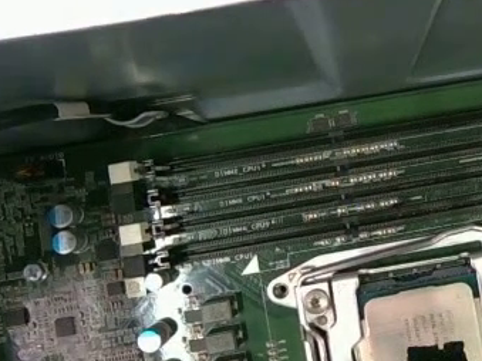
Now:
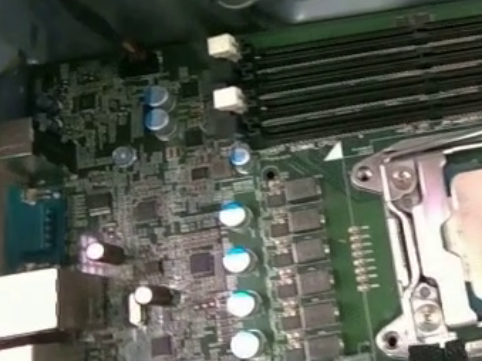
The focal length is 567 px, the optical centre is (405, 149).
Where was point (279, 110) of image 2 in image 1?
[191, 226]
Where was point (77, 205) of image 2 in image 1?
out of view
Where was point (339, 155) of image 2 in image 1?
[255, 269]
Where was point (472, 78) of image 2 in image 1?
[390, 194]
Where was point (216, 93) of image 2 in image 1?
[121, 229]
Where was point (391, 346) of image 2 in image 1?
out of view
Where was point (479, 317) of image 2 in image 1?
out of view
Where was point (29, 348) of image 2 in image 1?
out of view
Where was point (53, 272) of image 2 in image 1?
out of view
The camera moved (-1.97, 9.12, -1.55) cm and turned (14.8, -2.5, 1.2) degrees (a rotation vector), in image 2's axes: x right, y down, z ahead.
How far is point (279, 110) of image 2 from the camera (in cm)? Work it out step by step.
Match in image 1: (191, 226)
Lens distortion: small
Without the rotation = (191, 226) rotated by (-14.8, 2.5, -1.2) degrees = (208, 386)
Parallax in y = 386 − 110 = 276 px
Pixels from centre = 386 − 149 = 237 px
Depth = (focal length × move down − pixels from centre × move ahead) / parallax = (567 × 9.12 − 237 × (-1.55)) / 276 = (5171.04 − (-367.35)) / 276 = 5538.39 / 276 = 20.1 cm
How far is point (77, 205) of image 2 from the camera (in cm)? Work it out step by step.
Match in image 1: out of view, so can't triangulate
Depth ≈ 19.2 cm
